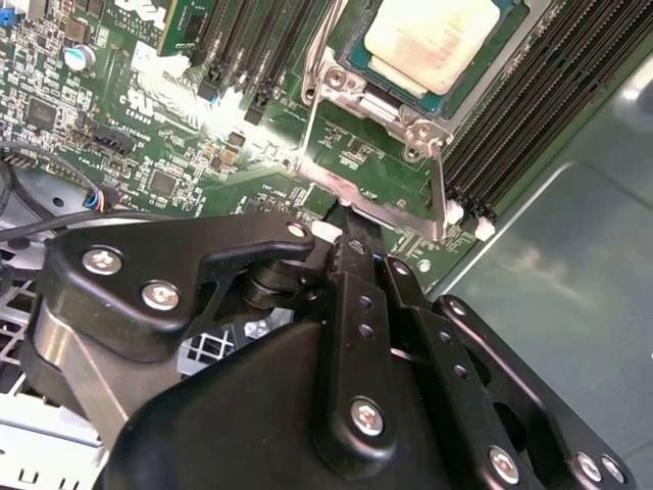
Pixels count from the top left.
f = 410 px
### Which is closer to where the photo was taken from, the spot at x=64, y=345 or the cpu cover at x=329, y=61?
spot at x=64, y=345

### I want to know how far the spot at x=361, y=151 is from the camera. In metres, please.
0.194

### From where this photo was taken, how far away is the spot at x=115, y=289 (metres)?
0.066

